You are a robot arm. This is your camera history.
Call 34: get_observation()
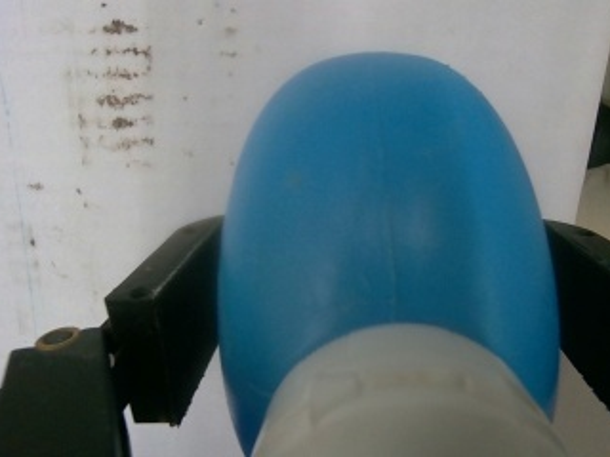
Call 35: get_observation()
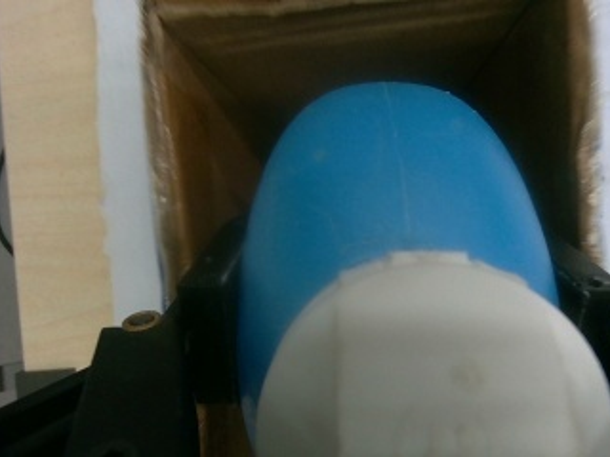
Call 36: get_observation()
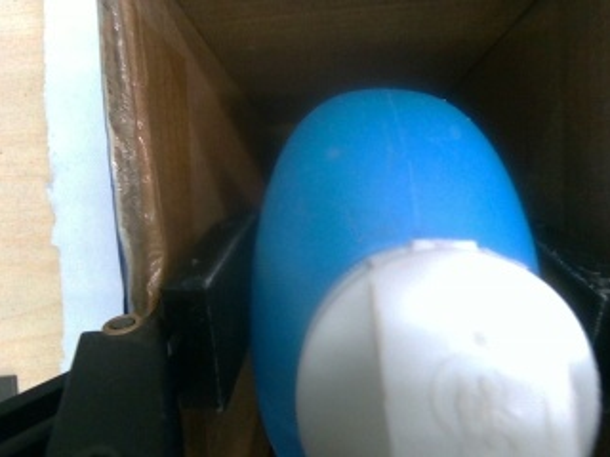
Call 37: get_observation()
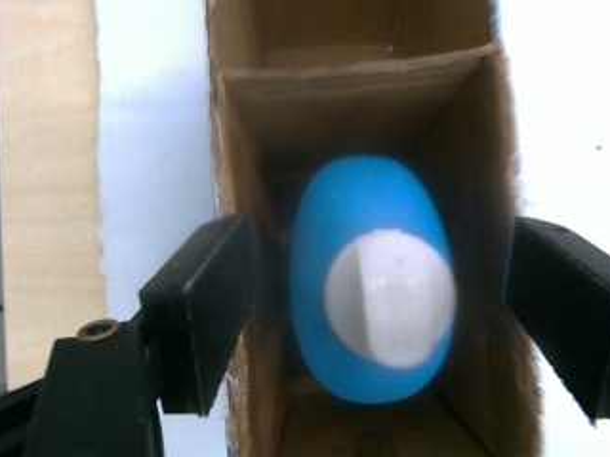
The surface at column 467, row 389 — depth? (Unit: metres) 0.176 m
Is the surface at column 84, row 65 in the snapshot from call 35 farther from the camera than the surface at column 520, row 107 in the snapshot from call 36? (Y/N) Y
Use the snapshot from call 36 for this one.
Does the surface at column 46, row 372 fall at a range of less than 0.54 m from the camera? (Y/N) Y
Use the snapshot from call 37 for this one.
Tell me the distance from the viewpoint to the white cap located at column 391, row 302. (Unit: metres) 0.094 m
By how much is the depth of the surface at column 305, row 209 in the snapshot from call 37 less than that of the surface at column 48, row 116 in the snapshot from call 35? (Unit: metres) 0.156 m
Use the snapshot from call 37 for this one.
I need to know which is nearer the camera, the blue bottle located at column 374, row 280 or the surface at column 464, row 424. the blue bottle located at column 374, row 280
